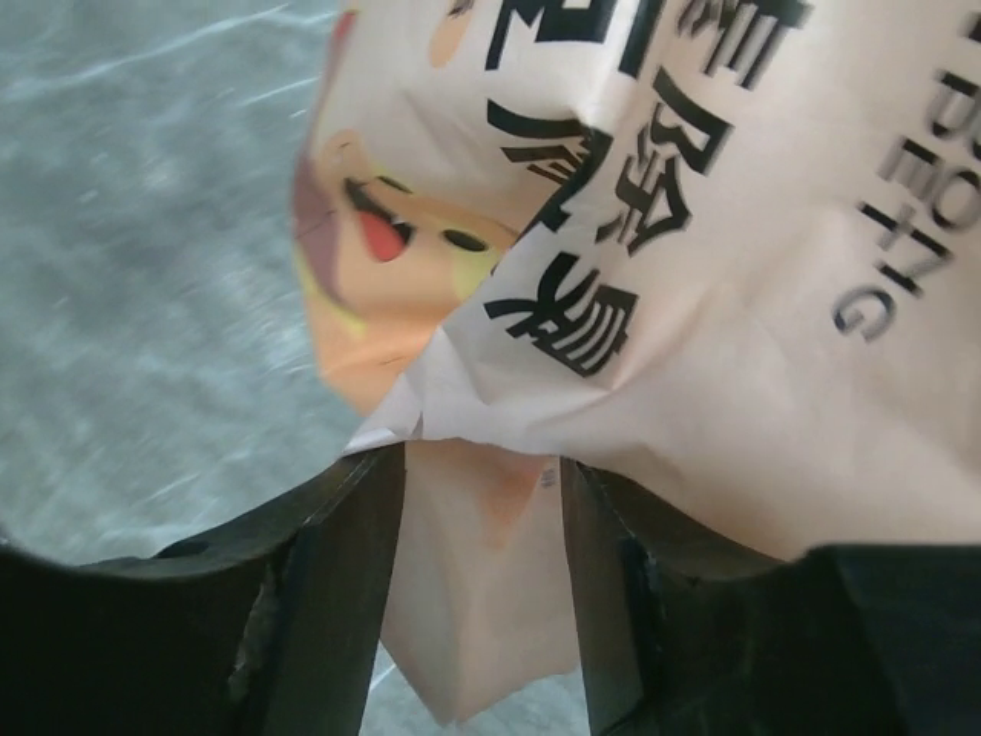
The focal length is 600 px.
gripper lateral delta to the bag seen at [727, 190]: 3.8 cm right.
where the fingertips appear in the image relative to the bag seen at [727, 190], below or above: Below.
